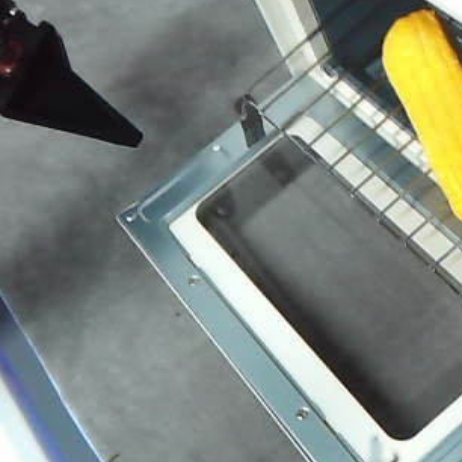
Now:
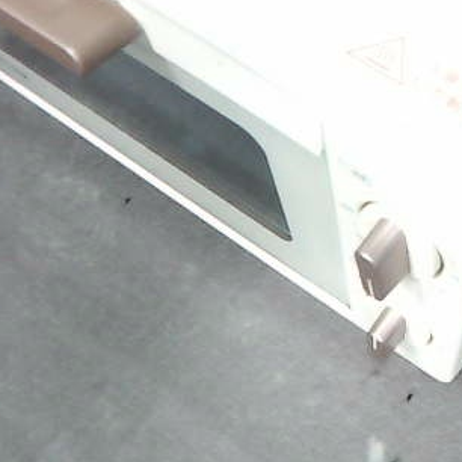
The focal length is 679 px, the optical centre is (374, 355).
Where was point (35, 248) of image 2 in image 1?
[320, 252]
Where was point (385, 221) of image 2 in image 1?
out of view
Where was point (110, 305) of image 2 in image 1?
[377, 311]
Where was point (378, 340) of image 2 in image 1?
out of view
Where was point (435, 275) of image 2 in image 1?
out of view
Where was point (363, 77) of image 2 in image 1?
out of view
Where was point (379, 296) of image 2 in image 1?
out of view
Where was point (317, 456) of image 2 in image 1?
out of view
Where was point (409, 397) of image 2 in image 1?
out of view
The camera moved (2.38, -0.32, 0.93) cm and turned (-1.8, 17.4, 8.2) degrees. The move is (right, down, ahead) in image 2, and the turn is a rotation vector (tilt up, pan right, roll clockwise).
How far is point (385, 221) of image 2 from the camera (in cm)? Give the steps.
Match in image 1: out of view, so can't triangulate
Depth ≈ 23.2 cm
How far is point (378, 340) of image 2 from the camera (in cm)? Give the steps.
Match in image 1: out of view, so can't triangulate
Depth ≈ 30.3 cm
